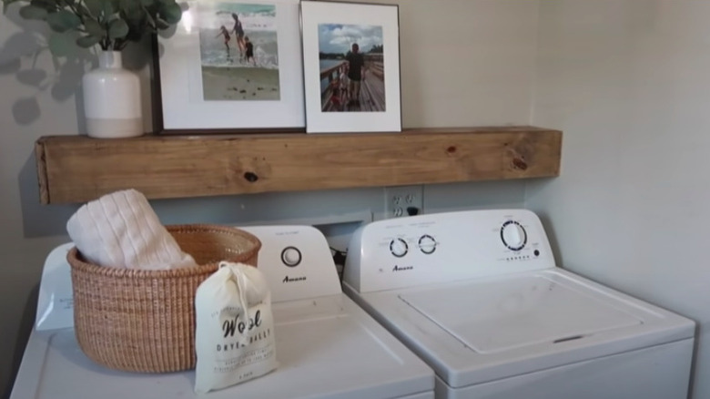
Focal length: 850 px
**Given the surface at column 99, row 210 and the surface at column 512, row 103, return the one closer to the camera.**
surface at column 99, row 210

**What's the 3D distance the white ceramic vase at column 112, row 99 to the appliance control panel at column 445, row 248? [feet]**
3.3

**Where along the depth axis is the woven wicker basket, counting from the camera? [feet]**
5.8

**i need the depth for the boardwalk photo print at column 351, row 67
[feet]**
7.8

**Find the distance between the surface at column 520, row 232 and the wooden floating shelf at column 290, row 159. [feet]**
2.4

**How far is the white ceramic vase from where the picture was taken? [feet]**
7.0

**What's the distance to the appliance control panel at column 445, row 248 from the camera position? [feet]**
8.0

